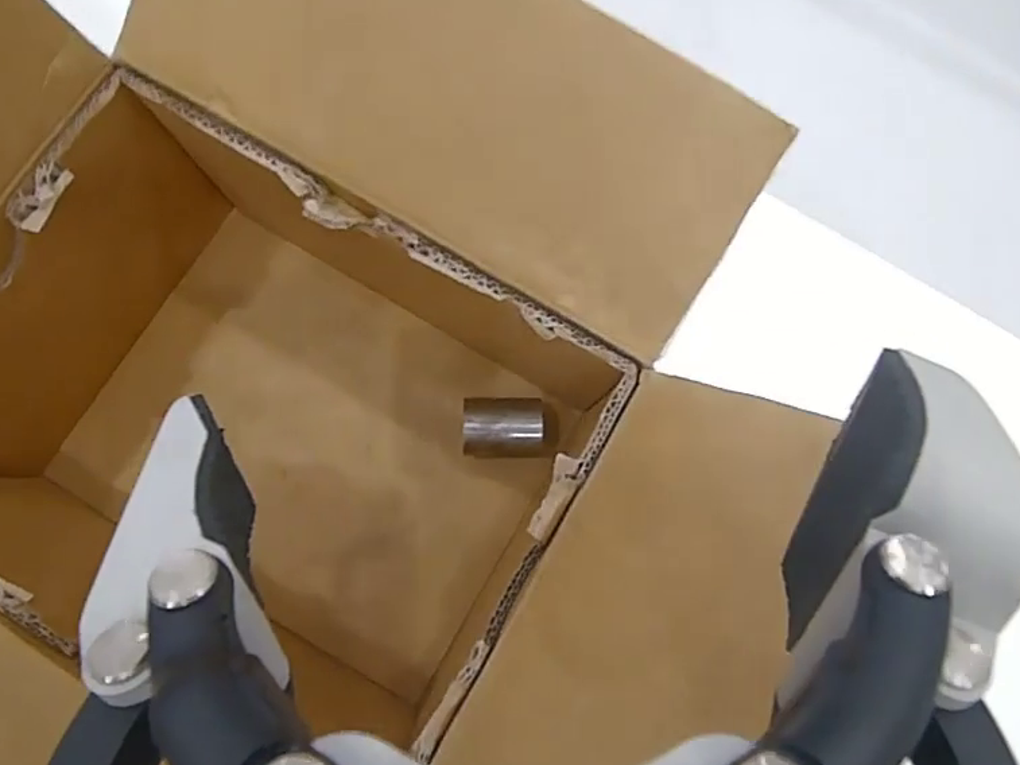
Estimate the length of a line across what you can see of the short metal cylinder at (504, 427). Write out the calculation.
Real span ≈ 6.0 cm
Edge pixels: (462, 427), (558, 427)
Span in the image = 558 - 462 = 96 px
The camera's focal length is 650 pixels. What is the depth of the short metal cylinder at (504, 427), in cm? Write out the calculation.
Depth = focal length · real span / span in the image = 650 · 6.0 / 96 = 40.6 cm
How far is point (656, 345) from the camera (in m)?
0.29
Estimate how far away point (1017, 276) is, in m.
1.22
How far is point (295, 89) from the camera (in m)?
0.29
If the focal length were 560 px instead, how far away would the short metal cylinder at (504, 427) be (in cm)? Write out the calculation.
Depth = focal length · real span / span in the image = 560 · 6.0 / 96 = 35.0 cm
